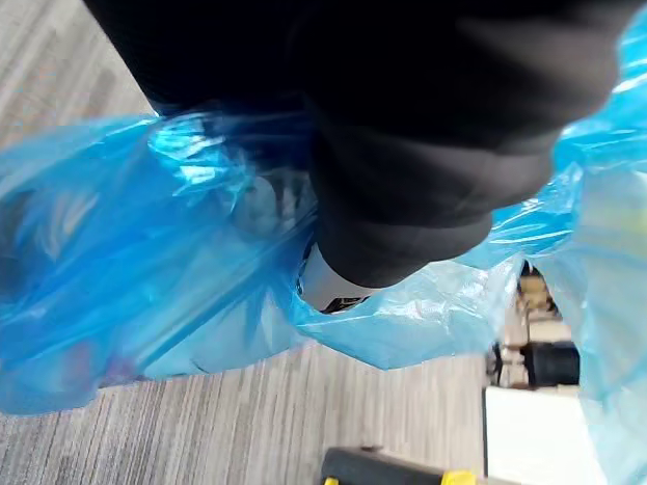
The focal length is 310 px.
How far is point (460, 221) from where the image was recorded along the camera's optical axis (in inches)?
2.39

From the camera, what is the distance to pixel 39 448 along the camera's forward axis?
1.531 feet

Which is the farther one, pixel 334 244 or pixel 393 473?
pixel 393 473

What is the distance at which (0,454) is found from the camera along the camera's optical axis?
1.411 feet

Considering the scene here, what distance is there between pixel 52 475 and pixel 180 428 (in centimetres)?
20.9

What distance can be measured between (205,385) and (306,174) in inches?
29.08

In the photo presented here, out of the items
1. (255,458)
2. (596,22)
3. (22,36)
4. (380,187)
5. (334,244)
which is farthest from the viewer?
(255,458)

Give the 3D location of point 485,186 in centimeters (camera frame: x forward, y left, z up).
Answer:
(5.3, -2.7, 0.9)

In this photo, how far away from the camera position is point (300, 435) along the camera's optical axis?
920mm

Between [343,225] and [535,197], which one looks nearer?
[343,225]

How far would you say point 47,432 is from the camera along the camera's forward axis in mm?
476

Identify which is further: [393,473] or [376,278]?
[393,473]

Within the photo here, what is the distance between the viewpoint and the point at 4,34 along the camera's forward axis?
51.1 centimetres

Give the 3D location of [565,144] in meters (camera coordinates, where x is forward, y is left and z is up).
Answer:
(0.095, -0.074, 0.030)

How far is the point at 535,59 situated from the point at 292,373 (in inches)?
38.80

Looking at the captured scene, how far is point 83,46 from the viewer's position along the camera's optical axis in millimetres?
606

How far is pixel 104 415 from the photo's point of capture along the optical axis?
0.539 metres

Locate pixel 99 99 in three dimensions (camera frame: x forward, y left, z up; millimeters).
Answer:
(616, 426, 272)

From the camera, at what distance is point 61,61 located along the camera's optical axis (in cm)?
57.5

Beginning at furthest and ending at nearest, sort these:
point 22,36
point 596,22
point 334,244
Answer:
point 22,36
point 334,244
point 596,22

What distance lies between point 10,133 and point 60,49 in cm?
18.8

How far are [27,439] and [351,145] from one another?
26.46 inches

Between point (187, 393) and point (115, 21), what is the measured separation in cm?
73.2
